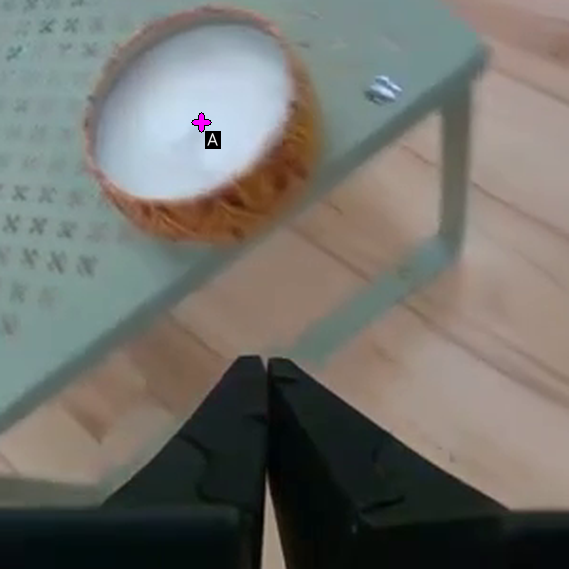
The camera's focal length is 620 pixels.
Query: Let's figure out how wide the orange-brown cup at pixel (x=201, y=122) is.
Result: approximately 2.6 inches
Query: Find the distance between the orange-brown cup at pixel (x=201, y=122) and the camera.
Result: approximately 6.5 inches
